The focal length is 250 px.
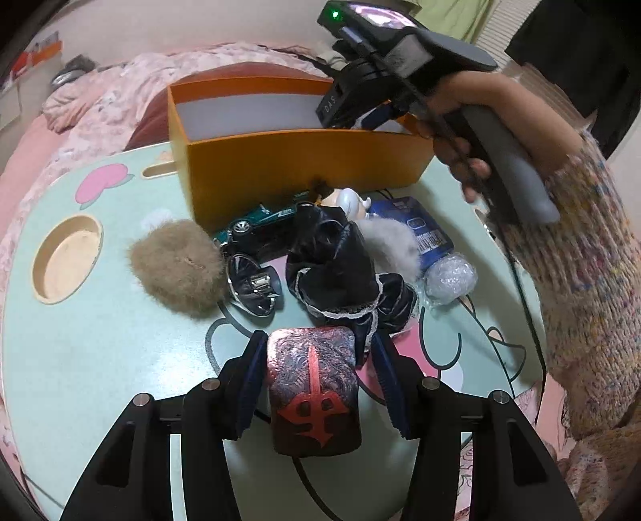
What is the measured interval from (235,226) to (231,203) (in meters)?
0.028

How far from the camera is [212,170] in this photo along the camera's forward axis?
0.116m

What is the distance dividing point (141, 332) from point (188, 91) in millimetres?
207

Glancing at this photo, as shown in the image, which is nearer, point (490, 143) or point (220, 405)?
point (220, 405)

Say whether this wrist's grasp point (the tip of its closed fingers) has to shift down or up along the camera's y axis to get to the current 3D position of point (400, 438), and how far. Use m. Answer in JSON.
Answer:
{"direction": "down", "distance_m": 0.062}

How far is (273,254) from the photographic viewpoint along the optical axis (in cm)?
15.2

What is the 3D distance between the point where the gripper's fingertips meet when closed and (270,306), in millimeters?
31

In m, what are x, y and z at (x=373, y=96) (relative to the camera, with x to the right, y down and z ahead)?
(0.036, -0.120, 0.135)

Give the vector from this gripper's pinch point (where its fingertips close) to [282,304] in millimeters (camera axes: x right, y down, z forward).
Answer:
(-22, -16, 11)

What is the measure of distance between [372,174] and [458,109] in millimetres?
98

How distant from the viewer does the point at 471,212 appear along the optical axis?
0.919 ft

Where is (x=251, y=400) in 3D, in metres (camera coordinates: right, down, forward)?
(-0.026, 0.049, 0.083)

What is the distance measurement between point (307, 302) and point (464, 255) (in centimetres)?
18.5

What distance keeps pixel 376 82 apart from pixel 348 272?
0.120 metres

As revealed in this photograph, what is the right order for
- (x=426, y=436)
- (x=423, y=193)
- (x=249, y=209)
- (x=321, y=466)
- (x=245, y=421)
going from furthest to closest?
(x=423, y=193) > (x=249, y=209) > (x=321, y=466) > (x=245, y=421) > (x=426, y=436)

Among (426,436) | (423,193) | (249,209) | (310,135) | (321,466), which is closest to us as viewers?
(426,436)

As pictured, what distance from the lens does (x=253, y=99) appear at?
0.648ft

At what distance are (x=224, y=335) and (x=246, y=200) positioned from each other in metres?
0.085

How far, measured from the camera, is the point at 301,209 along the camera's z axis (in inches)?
5.06

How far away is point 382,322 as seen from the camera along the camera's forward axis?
12.7 cm

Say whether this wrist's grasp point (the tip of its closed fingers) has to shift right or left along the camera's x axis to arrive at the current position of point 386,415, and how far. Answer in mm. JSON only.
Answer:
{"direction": "right", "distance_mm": 38}

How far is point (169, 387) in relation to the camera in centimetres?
9.9

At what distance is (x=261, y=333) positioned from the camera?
11.4 centimetres

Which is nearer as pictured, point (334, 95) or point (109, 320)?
point (109, 320)

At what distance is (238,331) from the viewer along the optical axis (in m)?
0.126

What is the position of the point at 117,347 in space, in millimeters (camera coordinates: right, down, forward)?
(-112, 42, 98)

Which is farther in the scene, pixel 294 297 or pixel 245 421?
pixel 294 297
